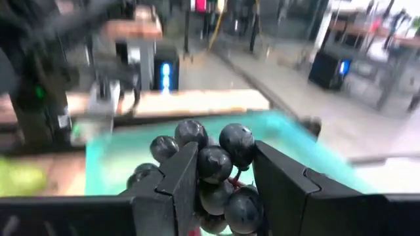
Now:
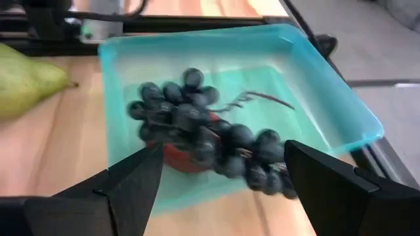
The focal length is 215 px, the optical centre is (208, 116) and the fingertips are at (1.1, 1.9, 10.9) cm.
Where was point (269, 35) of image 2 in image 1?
[256, 125]
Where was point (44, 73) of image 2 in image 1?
[19, 176]
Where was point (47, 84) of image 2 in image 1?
[19, 188]
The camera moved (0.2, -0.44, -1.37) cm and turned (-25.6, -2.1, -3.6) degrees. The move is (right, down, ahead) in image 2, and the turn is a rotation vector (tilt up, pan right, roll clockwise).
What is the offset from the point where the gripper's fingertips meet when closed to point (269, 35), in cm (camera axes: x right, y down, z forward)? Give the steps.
Match in image 1: (256, 125)
Lens distortion: small
Without the rotation = (256, 125) rotated by (25.6, 2.1, 3.6) degrees = (271, 27)
Parallax in y = 27 − 35 = -8 px, too small to triangulate
Depth by eye ≈ 30.5 cm
Right of the camera = (x − centre x) × depth / focal length = (269 − 208) × 30.5 / 215 = 8.7 cm
Down from the camera = (y − centre y) × depth / focal length = (35 − 116) × 30.5 / 215 = -11.5 cm
From the fingertips = (right, down, depth) − fingertips = (8.7, -11.5, 30.5) − (1.1, 1.9, 10.9) = (7.6, -13.4, 19.6) cm
If I closed now, would that point be between the fingertips? no
